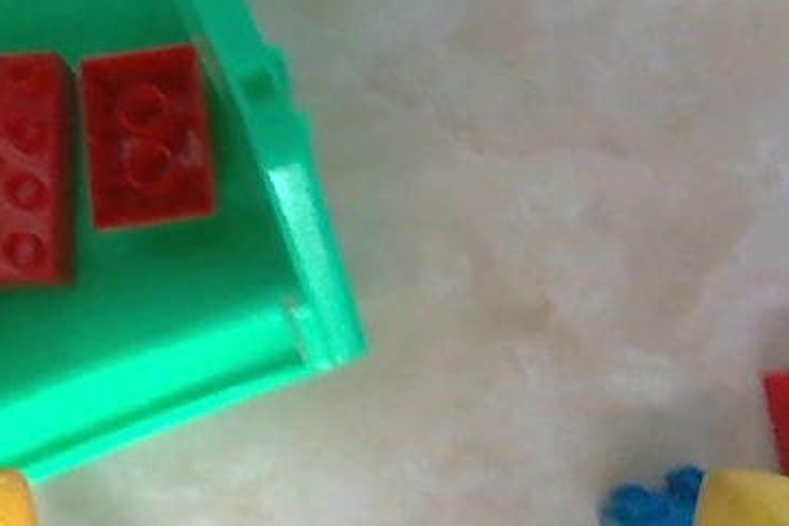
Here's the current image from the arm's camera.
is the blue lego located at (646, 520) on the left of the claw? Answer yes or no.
No.
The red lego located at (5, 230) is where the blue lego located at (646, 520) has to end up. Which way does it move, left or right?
Left.
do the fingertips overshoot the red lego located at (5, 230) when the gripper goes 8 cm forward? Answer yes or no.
No.
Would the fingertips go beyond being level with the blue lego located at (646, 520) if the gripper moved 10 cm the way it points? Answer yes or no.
Yes.
